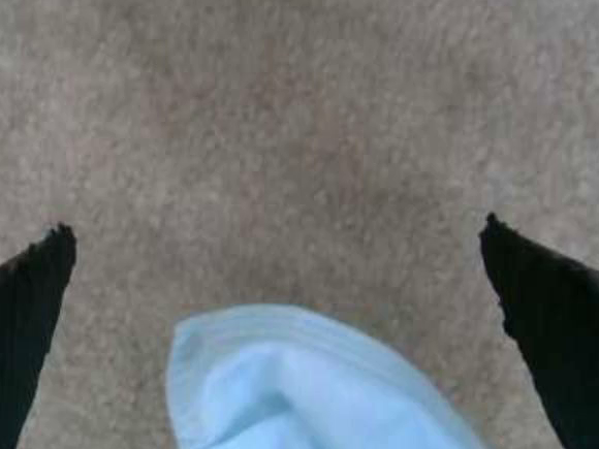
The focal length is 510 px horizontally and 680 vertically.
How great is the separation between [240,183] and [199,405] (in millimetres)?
55

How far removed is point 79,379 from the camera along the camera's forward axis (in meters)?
0.148

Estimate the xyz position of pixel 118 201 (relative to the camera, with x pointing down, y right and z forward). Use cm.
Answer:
(-0.5, -5.5, 14.8)

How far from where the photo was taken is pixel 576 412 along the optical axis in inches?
3.91

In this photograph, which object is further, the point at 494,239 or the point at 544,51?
the point at 544,51

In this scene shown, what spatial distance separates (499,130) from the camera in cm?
16.6

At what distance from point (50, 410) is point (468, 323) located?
0.134 meters

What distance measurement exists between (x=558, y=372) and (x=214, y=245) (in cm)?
9.3

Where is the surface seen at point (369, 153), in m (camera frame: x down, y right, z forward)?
(-0.016, 0.021, 0.160)

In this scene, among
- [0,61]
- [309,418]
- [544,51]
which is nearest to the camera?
[309,418]

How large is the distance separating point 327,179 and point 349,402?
61 millimetres

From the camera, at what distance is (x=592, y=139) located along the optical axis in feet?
0.562

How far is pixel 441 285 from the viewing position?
0.543 ft

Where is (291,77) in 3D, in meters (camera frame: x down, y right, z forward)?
(-0.033, -0.003, 0.155)

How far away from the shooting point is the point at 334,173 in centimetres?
15.9

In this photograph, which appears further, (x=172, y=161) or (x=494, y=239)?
(x=172, y=161)

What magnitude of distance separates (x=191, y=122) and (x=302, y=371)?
70mm

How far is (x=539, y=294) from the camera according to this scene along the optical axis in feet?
0.359

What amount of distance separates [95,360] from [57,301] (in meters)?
0.044

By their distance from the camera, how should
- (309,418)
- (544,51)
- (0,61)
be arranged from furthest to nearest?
1. (544,51)
2. (0,61)
3. (309,418)

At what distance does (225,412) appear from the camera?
0.388 ft

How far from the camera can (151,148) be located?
14.9 cm
